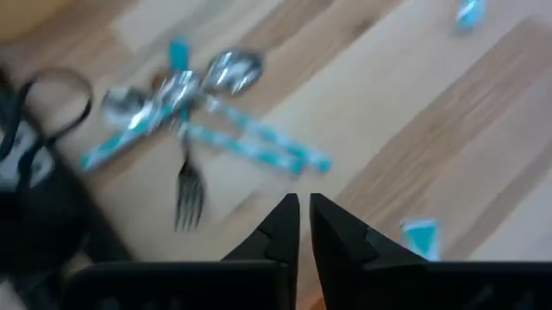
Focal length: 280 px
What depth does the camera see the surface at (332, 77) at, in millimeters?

approximately 254 mm

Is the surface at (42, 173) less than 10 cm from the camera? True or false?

false

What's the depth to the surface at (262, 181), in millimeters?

approximately 234 mm

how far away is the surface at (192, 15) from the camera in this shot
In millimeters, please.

approximately 273 mm

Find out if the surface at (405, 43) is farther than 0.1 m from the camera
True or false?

true

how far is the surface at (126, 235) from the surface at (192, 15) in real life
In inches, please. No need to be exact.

approximately 8 in

